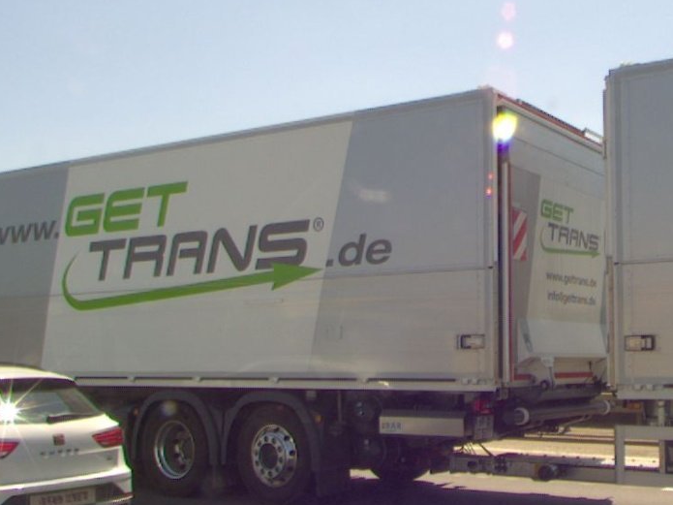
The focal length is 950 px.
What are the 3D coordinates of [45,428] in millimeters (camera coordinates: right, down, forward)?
(-2063, 1228, 7048)

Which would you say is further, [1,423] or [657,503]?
[657,503]

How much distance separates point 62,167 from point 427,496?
18.4ft

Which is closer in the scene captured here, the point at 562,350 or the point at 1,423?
the point at 1,423

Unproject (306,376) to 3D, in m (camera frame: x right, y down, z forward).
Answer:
(-0.28, 1.14, 9.11)

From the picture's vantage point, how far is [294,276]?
936 centimetres

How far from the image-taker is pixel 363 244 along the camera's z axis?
887 cm

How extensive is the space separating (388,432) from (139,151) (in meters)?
4.24

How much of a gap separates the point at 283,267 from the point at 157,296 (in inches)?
70.6

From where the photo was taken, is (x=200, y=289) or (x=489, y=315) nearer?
(x=489, y=315)

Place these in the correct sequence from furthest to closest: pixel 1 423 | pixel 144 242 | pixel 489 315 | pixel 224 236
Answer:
pixel 144 242
pixel 224 236
pixel 489 315
pixel 1 423

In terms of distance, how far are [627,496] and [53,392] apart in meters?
5.66

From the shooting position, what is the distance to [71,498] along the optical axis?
6997 millimetres

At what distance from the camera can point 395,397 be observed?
920 centimetres

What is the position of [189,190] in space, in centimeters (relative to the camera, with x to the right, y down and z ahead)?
(-152, -61, 1045)

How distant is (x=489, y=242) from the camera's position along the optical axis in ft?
26.3

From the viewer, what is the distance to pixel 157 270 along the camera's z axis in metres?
10.4

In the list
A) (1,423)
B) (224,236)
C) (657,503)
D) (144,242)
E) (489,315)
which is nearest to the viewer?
(1,423)

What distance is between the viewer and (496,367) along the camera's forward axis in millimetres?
8016

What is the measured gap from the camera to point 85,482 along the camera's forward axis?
280 inches

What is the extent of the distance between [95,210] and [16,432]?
15.5 feet

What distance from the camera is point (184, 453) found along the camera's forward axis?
10.6 metres

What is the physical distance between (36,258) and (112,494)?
17.2 feet
